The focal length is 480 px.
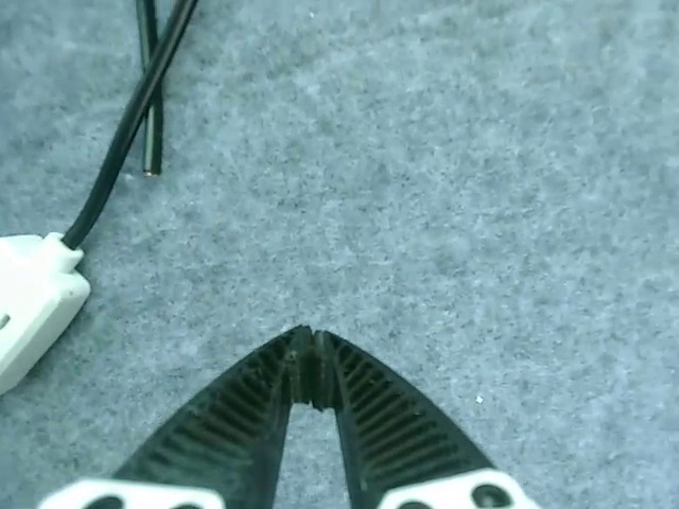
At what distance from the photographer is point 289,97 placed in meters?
0.16

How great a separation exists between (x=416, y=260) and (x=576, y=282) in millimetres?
56

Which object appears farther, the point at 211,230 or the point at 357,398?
the point at 211,230

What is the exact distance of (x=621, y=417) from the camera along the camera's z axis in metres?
0.17

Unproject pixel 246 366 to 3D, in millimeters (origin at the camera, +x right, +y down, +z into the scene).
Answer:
(-24, 26, 110)

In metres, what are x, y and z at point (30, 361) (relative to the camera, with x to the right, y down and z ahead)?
(-0.105, 0.035, 0.158)

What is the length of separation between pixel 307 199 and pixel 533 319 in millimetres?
88

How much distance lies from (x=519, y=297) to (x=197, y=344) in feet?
0.37

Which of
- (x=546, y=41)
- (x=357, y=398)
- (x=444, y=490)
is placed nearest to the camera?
(x=444, y=490)

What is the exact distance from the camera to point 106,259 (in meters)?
0.16

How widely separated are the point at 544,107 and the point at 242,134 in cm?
10.1

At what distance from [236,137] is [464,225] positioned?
0.08 meters

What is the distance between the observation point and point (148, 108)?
0.513ft

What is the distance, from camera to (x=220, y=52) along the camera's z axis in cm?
15.7

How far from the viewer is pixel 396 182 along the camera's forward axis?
0.16m

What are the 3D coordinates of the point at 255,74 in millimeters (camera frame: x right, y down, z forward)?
(-31, -59, 158)

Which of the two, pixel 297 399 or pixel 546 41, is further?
pixel 546 41

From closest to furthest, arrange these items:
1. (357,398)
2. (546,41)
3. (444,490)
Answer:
(444,490), (357,398), (546,41)

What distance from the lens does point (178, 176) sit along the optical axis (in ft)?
0.53

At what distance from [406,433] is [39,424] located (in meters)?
0.15

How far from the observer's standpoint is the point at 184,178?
0.528 feet

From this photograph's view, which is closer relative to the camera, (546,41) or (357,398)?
(357,398)

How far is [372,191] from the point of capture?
6.37 inches
